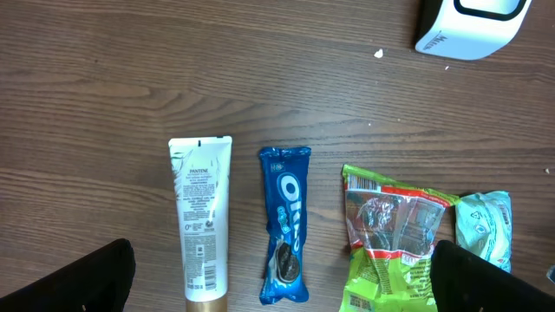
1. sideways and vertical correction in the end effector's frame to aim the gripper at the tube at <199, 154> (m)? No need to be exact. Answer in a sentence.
The alignment correction needed for the tube at <199, 154> in gripper coordinates is 0.10m to the left and 0.08m down.
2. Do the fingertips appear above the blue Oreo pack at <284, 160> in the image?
No.
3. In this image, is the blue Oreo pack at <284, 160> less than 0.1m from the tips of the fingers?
no
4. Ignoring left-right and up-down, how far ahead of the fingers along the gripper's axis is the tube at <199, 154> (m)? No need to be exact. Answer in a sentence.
The along-axis distance from the fingertips to the tube at <199, 154> works out to 0.24m.
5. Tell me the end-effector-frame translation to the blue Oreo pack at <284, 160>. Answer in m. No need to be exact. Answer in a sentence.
Using the gripper's own axes, the move from the fingertips to the blue Oreo pack at <284, 160> is 0.01m to the right, 0.08m down and 0.23m forward.
